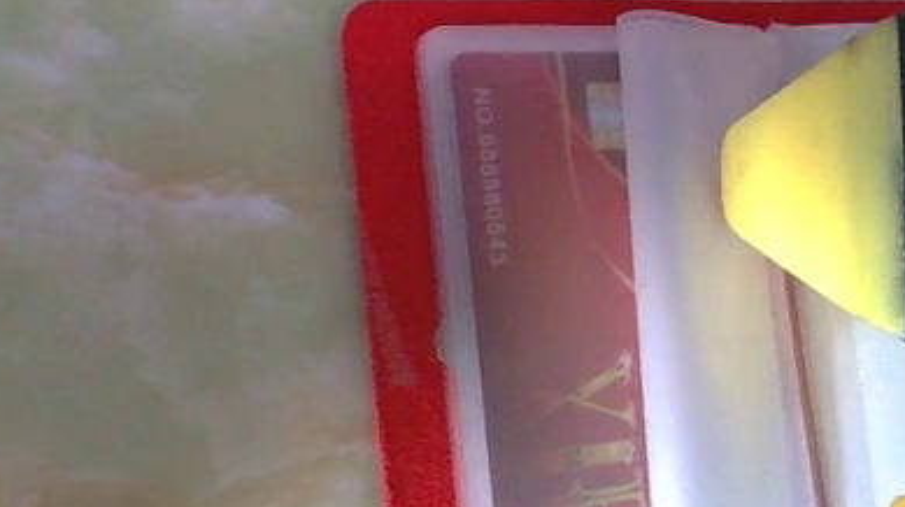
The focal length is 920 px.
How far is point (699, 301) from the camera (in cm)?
14.2
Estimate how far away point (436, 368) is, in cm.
13.6
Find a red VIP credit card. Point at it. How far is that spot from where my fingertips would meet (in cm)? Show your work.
Where the fingertips would meet: at (420, 485), depth ~ 9.5 cm
Red VIP credit card: at (519, 101), depth ~ 14.3 cm
Forward = object depth - fingertip depth = 14.3 - 9.5 = 4.8 cm
Right of the fingertips ~ 1.6 cm
Down from the fingertips ~ -4.5 cm
Straight-line distance = sqrt(forward**2 + right**2 + down**2) = sqrt(4.8**2 + 1.6**2 + (-4.5)**2) = 6.8 cm
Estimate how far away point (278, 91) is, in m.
0.141
